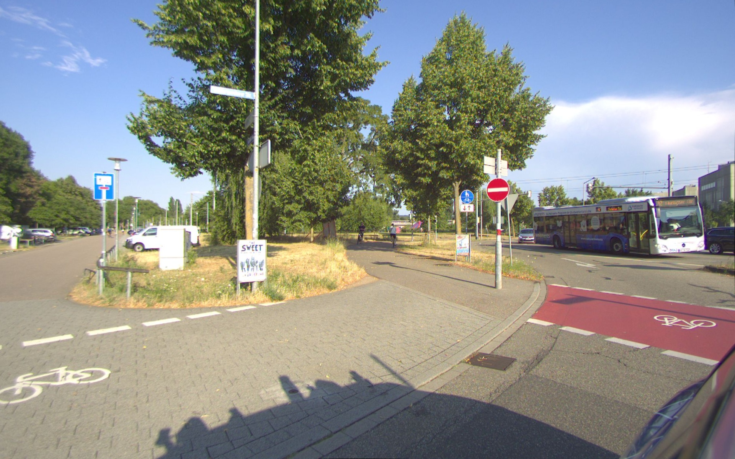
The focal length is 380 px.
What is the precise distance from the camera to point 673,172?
3924 cm

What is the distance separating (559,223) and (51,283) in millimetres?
27287

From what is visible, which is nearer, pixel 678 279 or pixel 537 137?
pixel 678 279

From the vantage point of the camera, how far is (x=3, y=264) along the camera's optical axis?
58.6 feet

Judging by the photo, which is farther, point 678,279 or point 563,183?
point 563,183

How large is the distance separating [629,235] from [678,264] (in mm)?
4780

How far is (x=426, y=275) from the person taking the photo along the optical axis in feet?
38.5

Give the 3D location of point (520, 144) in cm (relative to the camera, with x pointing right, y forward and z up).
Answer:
(741, 1779, 364)

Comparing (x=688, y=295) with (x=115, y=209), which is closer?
(x=688, y=295)

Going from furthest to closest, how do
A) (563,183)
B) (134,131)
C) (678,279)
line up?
1. (563,183)
2. (678,279)
3. (134,131)

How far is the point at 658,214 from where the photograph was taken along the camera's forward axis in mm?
17944

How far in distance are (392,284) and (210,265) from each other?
754 cm

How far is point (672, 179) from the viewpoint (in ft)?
129

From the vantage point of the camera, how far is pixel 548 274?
12.6 metres

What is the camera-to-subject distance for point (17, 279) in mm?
12323

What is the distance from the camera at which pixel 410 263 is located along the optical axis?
15795mm

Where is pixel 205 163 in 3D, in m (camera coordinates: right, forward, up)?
(-4.59, 11.09, 1.73)

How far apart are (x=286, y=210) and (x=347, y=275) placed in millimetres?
18417

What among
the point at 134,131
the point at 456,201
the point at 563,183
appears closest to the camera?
the point at 134,131

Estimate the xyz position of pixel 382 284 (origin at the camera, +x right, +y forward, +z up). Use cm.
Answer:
(51, 994, -149)

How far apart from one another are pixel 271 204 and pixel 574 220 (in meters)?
21.0

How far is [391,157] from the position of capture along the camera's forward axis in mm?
18694

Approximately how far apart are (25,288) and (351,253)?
46.0 ft
